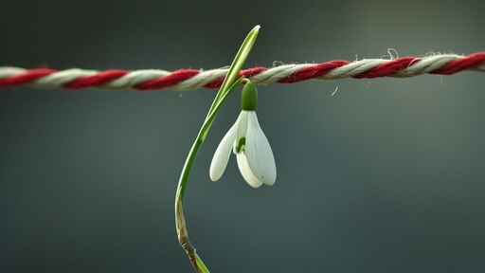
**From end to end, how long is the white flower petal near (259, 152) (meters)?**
0.017 m.

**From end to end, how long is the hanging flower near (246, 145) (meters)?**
0.023 m.

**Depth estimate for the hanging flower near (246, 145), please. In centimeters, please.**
18.5 cm.

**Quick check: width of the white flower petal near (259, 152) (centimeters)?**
0.6 cm.

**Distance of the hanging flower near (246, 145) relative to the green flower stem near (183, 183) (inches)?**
0.6 in.

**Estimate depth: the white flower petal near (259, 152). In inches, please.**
7.3 in.

